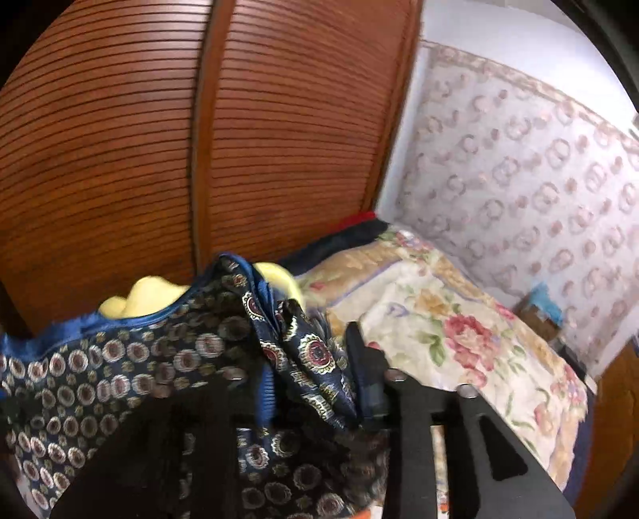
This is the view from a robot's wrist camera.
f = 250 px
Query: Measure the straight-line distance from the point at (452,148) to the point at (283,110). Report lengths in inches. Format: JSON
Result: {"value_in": 55.4}
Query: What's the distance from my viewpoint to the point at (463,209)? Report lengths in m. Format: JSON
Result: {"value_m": 1.462}
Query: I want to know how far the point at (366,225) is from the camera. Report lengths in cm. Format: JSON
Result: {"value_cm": 98.5}
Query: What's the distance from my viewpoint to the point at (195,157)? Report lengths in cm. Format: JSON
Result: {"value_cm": 47.6}
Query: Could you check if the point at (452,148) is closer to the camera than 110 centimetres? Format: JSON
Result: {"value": false}
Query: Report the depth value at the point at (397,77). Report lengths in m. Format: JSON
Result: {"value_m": 0.677}
